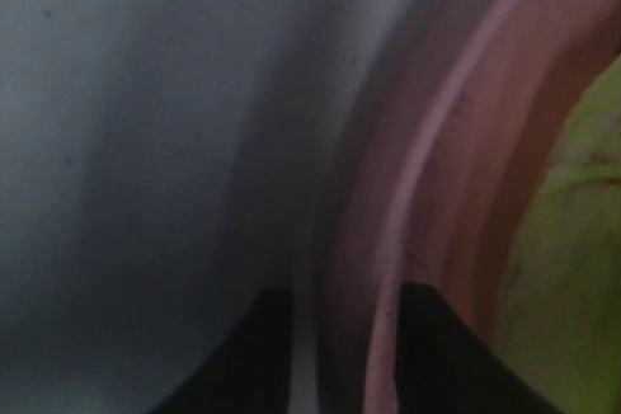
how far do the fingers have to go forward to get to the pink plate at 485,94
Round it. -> 2 cm
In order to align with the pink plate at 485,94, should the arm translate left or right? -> right
